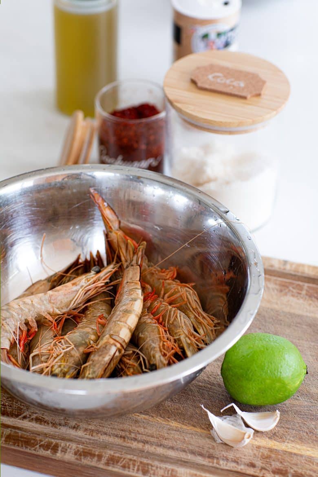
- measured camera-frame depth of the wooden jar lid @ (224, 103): 778 millimetres.
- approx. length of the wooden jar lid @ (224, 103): 104 millimetres.
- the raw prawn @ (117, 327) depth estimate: 663 millimetres.
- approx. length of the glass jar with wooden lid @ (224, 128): 158 millimetres.
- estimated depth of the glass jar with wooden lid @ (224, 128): 767 millimetres.
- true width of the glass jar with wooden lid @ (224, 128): 97 millimetres.
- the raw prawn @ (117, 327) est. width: 19 millimetres.
